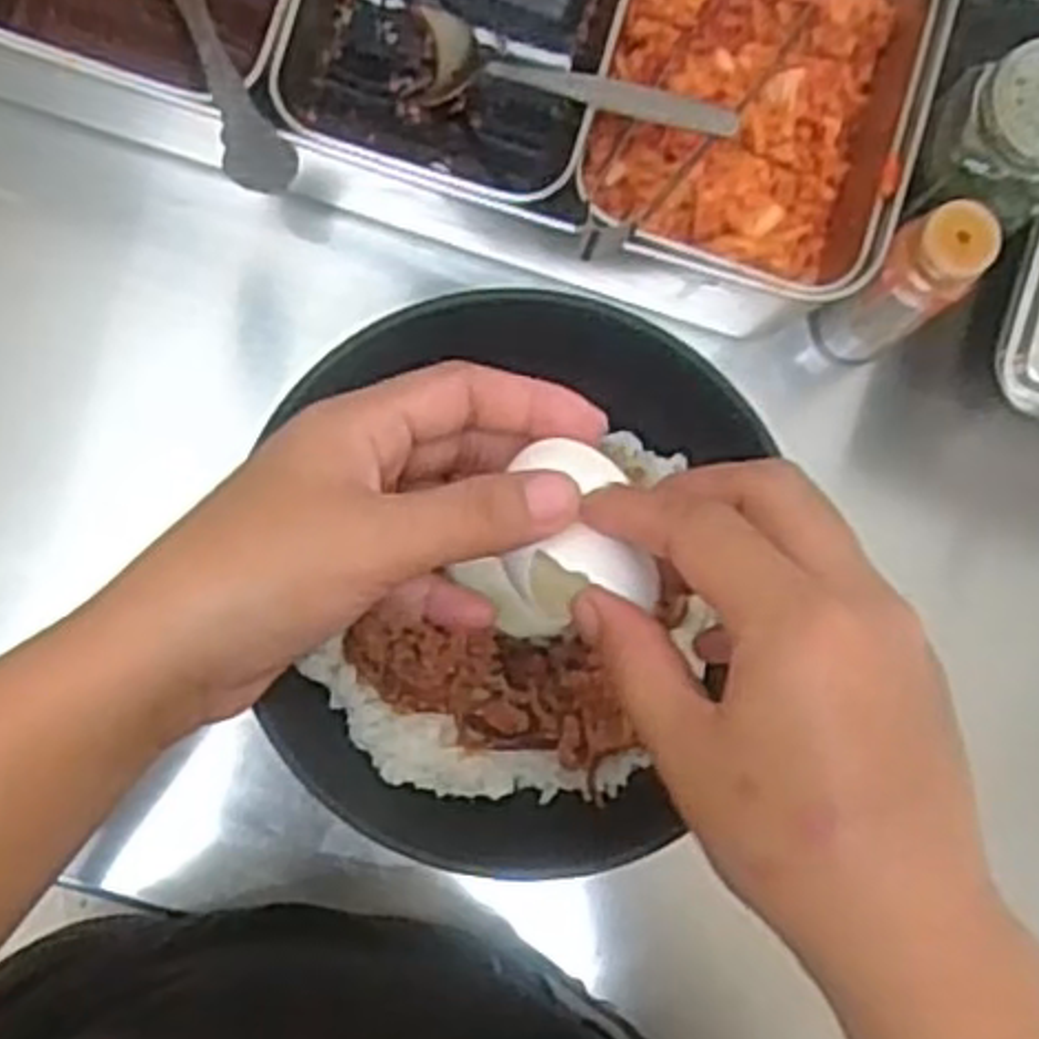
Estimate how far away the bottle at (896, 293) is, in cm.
45.4
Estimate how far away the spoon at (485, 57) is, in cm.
42.8
